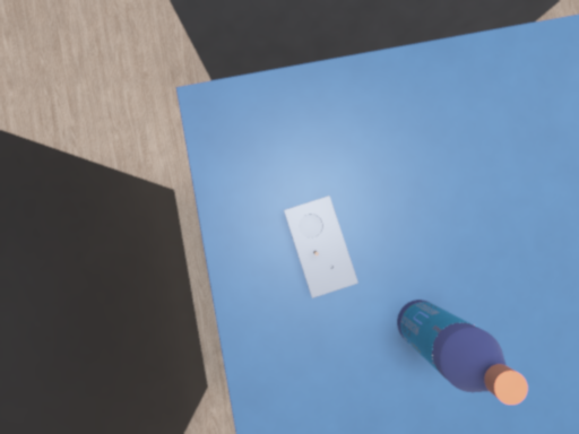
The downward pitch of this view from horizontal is 88°.
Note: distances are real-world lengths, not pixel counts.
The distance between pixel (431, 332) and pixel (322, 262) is 0.162 metres.
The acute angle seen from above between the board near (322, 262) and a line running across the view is 72°.
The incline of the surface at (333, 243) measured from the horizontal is 0°.
